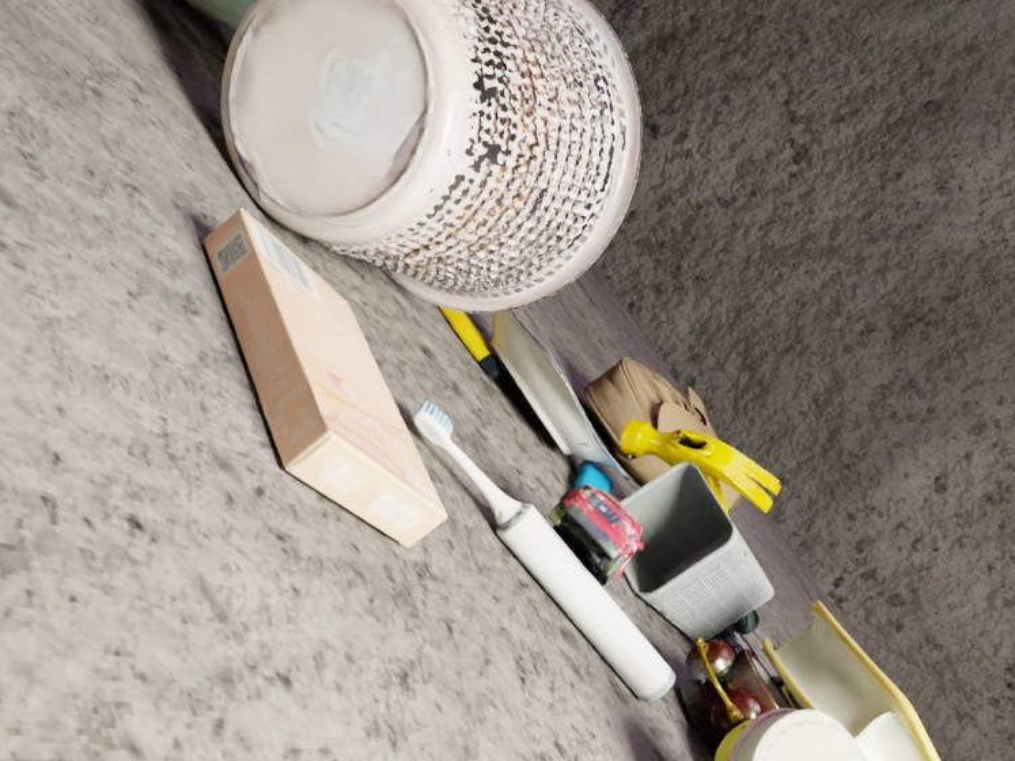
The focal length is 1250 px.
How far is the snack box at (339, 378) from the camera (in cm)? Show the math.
Edge pixels: (242, 209), (400, 545)
Physical size across the view ≈ 16.6 cm
Apparent size = √((400 − 242)² + (545 − 209)²) = 371 px
Depth = focal length × physical size / apparent size = 1250 × 16.6 / 371 = 55.9 cm
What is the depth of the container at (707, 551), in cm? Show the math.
Edge pixels: (642, 486), (731, 626)
Physical size across the view ≈ 13.1 cm
Apparent size = √((731 − 642)² + (626 − 486)²) = 166 px
Depth = focal length × physical size / apparent size = 1250 × 13.1 / 166 = 98.6 cm
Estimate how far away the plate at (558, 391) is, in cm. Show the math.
Edge pixels: (499, 312), (615, 487)
Physical size across the view ≈ 16.9 cm
Apparent size = √((615 − 499)² + (487 − 312)²) = 210 px
Depth = focal length × physical size / apparent size = 1250 × 16.9 / 210 = 100.6 cm
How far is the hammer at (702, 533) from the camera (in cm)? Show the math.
Edge pixels: (696, 431), (696, 639)
Physical size across the view ≈ 18.5 cm
Apparent size = 639 − 431 = 208 px
Depth = focal length × physical size / apparent size = 1250 × 18.5 / 208 = 111.2 cm
